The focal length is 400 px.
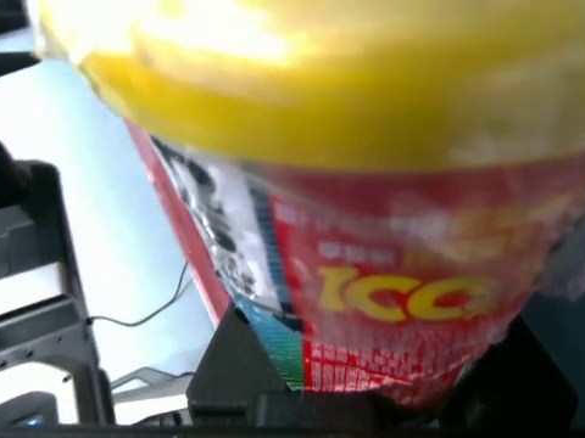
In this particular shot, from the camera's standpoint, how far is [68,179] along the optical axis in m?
1.770

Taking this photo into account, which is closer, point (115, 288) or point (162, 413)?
point (162, 413)

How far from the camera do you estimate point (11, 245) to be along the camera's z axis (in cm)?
54.4

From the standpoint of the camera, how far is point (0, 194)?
563mm

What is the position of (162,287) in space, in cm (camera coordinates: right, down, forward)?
(-44.5, 23.9, 141.0)

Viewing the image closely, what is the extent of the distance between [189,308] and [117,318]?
0.244 meters

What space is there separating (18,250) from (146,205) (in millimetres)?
1115

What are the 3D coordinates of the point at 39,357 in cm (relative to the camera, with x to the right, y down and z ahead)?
(-28.7, 15.8, 47.4)

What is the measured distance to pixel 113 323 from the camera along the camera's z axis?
136.3 cm

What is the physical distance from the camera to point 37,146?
1.922 meters

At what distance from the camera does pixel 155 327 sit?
4.357 feet

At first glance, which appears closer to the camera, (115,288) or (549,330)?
(549,330)

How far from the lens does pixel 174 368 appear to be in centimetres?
124.2

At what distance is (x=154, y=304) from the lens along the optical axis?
1378 millimetres

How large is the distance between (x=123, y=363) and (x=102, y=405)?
0.901 meters

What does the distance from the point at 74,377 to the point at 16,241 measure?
211 mm

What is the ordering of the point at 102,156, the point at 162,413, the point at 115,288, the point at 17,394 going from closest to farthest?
the point at 17,394 < the point at 162,413 < the point at 115,288 < the point at 102,156

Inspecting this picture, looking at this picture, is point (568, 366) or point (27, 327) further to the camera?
point (27, 327)

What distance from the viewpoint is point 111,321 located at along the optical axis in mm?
1365

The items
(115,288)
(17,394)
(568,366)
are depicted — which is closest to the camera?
(568,366)

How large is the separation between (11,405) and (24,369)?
1.54 inches

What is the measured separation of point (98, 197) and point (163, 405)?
1.012 meters

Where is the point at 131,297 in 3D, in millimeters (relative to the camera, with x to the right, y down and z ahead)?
(-550, 271, 1408)
